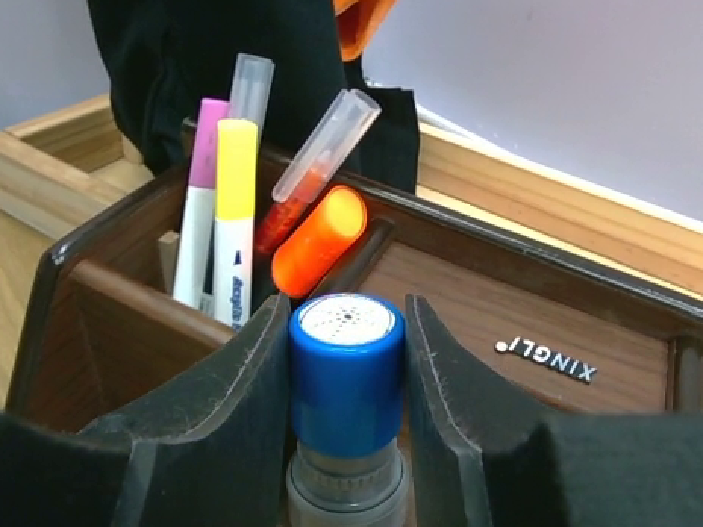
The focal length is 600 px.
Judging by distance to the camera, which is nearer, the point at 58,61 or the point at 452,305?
the point at 452,305

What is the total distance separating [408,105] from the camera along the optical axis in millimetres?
461

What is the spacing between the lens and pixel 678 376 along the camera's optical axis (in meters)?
0.17

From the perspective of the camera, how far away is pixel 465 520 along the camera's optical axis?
56mm

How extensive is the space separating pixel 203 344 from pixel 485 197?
1.117ft

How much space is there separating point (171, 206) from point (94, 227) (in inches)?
1.24

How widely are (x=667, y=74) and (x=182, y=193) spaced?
0.41m

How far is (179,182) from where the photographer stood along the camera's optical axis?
0.690 ft

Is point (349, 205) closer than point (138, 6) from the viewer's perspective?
Yes

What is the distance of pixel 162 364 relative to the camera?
0.18 metres

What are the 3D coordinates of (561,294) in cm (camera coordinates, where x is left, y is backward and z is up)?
(-6.6, -18.6, -1.0)

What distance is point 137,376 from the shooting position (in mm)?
188

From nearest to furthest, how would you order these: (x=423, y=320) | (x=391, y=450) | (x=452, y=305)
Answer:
(x=423, y=320), (x=391, y=450), (x=452, y=305)

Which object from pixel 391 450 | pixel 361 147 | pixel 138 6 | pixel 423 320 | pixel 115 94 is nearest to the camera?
pixel 423 320

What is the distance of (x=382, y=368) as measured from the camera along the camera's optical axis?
133 mm

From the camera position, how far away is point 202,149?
0.20 metres

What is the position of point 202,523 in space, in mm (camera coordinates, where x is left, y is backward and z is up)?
(18, -73, -31)

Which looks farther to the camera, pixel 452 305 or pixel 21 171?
pixel 21 171

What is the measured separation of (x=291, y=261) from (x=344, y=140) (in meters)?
0.04

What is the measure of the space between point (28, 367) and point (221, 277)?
0.06 metres

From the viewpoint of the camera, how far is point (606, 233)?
1.408ft

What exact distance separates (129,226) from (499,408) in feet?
0.49

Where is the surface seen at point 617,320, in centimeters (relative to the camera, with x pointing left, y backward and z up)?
(-8.2, -18.2, -1.8)
